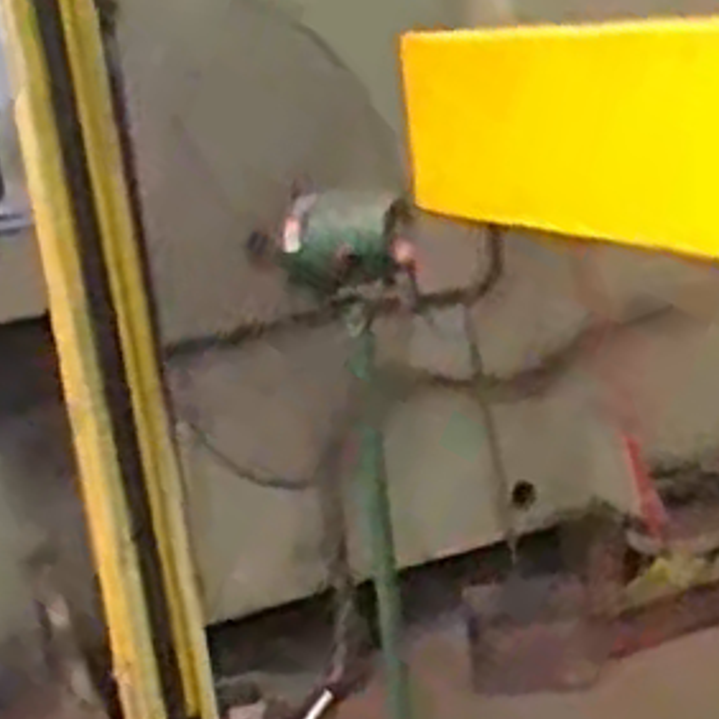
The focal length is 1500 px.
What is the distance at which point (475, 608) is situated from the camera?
2.931 m

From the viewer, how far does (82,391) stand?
865 millimetres

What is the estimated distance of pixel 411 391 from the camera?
2434mm

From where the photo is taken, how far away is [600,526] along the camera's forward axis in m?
2.938

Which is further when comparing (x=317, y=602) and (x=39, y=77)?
(x=317, y=602)

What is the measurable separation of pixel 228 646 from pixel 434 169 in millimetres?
1966

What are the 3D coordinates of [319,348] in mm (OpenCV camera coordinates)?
(-62, -17, 2328)

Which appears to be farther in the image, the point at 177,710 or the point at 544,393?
the point at 544,393

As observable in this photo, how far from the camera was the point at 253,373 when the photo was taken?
93.91 inches

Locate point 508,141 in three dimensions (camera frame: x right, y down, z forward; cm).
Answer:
(7.6, -11.1, 78.4)

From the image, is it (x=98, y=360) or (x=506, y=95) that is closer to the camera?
(x=506, y=95)

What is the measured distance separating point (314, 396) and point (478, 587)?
73.8cm

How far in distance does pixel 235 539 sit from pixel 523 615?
2.283 feet

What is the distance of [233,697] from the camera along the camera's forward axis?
2.599 meters

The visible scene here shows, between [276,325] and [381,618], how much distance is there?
0.562 m

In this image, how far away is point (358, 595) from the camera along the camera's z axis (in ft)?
8.445

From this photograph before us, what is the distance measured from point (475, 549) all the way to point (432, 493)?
0.971 feet

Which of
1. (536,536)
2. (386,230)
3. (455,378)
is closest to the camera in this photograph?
(386,230)

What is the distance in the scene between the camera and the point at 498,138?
78.1 cm

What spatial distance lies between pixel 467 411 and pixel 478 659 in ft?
1.789

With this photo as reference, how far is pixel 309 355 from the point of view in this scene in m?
2.343

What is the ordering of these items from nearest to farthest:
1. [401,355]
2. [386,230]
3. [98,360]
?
[98,360]
[386,230]
[401,355]

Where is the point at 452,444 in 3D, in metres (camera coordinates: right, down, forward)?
(0.165, 0.154, 2.698)
